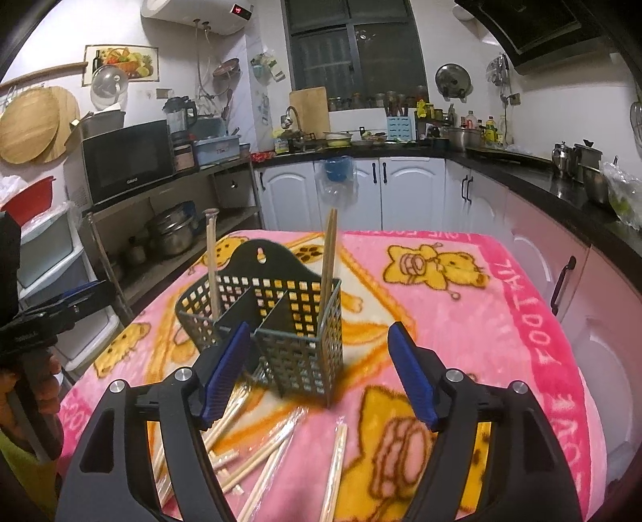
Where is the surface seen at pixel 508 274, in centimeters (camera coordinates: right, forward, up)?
(38.0, 38.4, -2.2)

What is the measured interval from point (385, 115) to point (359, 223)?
0.953 metres

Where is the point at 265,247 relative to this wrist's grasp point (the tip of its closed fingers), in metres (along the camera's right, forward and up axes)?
(-0.058, 0.128, 0.054)

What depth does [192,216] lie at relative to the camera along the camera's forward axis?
1094 mm

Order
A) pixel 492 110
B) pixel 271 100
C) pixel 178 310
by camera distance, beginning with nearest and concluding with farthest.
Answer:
pixel 178 310 → pixel 492 110 → pixel 271 100

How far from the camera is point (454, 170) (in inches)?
43.22

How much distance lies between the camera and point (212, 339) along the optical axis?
0.811ft

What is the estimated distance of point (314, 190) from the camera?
156.8 centimetres

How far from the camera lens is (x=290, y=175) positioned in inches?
61.09

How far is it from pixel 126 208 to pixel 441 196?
6.024 ft

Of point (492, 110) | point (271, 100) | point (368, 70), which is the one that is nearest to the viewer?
point (492, 110)

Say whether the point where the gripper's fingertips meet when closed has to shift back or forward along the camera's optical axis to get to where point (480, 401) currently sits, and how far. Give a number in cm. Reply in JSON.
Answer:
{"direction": "back", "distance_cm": 7.0}

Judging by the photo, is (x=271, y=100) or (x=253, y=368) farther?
(x=271, y=100)

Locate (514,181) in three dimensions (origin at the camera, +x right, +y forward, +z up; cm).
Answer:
(51.1, 46.4, 21.5)

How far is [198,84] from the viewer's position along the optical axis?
1.318 metres

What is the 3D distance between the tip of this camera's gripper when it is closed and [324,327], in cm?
7.2

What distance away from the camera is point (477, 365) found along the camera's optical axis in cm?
24.4

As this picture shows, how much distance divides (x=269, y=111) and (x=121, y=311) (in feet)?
6.286

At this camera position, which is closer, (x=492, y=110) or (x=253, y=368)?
(x=253, y=368)

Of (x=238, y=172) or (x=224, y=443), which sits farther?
(x=238, y=172)

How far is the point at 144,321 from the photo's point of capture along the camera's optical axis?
40.7 cm

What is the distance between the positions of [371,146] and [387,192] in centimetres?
32.3

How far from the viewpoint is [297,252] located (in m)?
0.591

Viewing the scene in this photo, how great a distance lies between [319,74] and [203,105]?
106.8 cm

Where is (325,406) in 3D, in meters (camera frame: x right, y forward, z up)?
(0.007, 0.241, -0.158)

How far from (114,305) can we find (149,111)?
1156mm

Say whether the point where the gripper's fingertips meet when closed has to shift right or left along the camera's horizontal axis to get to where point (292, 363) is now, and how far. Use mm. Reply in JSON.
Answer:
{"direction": "left", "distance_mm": 26}
